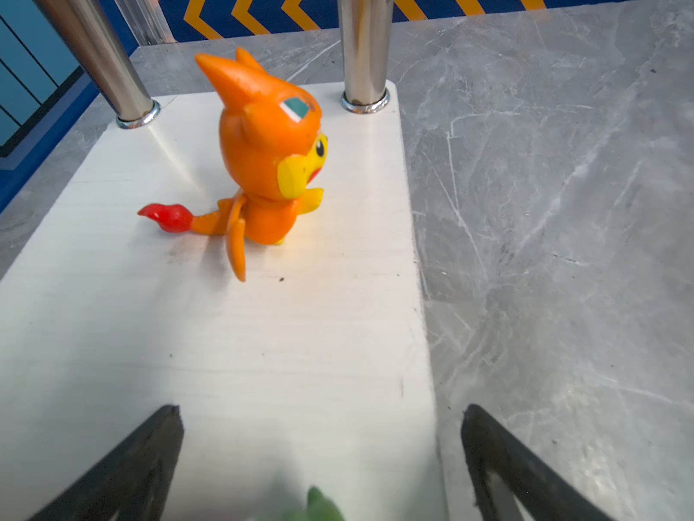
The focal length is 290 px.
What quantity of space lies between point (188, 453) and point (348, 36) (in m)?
0.187

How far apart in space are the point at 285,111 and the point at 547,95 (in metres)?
0.304

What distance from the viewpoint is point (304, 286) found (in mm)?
122

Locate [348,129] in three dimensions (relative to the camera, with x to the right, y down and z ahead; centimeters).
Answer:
(0.0, -7.3, 17.3)

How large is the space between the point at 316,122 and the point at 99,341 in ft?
0.389

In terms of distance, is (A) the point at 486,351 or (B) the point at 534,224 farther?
(B) the point at 534,224

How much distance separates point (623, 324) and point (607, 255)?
4.4 centimetres

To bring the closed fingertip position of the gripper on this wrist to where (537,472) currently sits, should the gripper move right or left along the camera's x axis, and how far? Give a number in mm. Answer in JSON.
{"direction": "right", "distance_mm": 53}

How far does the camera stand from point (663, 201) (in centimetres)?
22.1

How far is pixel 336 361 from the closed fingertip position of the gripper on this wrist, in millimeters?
20

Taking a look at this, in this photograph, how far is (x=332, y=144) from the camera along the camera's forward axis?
16.7 centimetres

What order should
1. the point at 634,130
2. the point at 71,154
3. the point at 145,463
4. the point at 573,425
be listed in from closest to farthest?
1. the point at 145,463
2. the point at 573,425
3. the point at 634,130
4. the point at 71,154

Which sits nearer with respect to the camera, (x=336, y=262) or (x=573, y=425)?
(x=336, y=262)

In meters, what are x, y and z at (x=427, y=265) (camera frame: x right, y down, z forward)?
(0.052, 0.003, 0.201)

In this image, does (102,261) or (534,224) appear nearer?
(102,261)

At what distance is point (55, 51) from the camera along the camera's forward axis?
0.319 metres

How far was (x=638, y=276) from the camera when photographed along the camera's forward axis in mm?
193

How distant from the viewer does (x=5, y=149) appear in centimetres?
27.3

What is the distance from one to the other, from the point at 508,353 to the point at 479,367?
1.8 cm

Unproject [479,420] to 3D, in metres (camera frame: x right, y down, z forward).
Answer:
(0.039, 0.045, 0.093)

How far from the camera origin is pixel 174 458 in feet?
0.275

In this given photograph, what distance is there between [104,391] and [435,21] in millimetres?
475

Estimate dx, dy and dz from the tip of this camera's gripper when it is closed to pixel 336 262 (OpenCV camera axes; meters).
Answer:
(0.004, -0.049, 0.033)

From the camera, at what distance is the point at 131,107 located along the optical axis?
0.591 ft

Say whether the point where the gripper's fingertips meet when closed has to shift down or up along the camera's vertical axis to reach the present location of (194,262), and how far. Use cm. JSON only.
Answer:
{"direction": "up", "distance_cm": 4.8}

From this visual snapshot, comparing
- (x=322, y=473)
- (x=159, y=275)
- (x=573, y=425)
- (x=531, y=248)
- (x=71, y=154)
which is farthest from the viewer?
(x=71, y=154)

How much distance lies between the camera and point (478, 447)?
0.306 feet
